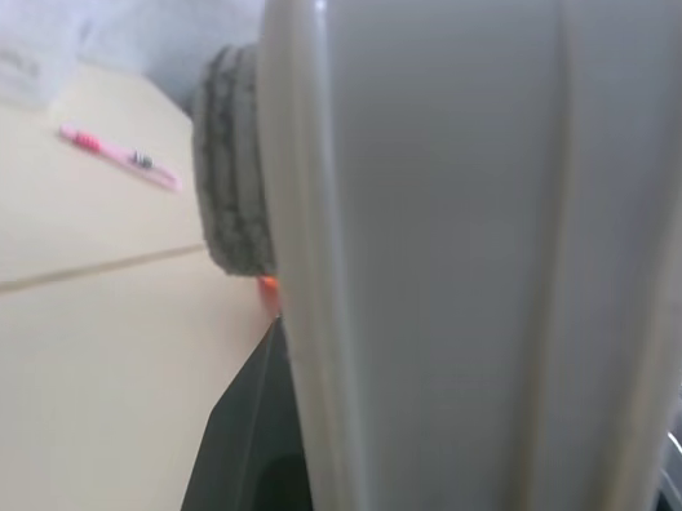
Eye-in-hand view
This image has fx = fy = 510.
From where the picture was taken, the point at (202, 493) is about 2 inches away.
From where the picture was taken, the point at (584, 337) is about 2 inches away.
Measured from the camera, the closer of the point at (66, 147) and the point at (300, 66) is the point at (300, 66).
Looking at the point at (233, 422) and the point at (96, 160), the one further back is the point at (96, 160).
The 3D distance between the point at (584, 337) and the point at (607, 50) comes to 1 inch.
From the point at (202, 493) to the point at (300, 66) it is 2 inches.
